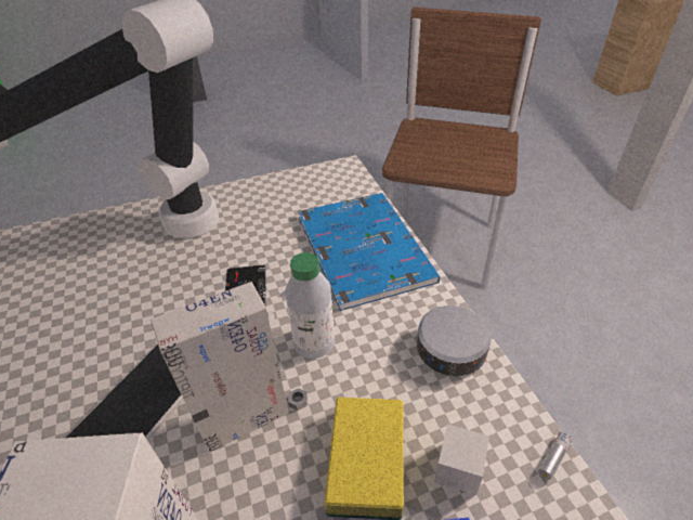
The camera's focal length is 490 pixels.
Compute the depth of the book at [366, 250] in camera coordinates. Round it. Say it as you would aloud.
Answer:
Seventy centimetres.
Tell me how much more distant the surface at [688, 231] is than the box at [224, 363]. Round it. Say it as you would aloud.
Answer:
One hundred fifty-nine centimetres.
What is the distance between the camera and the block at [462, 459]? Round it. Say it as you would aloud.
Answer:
Forty-four centimetres.
